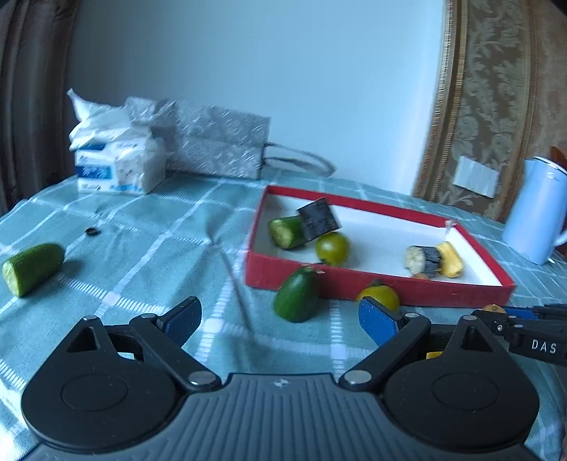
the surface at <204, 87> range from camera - 66.9 centimetres
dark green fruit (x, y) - <296, 294>
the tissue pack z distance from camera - 32.1 centimetres
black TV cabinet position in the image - Not found
